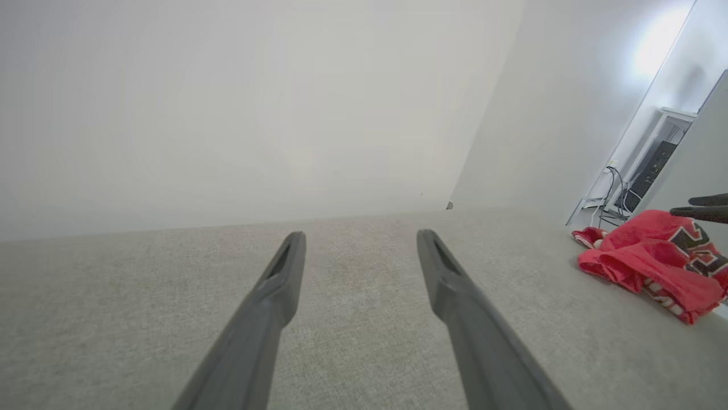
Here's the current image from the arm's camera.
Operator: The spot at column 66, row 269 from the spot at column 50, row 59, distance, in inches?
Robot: 9.1
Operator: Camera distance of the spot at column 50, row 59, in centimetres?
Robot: 26.9
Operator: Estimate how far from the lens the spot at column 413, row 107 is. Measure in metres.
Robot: 0.533
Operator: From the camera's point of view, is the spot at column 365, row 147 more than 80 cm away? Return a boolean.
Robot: false
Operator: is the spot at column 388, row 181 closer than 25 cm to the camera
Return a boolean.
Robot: false
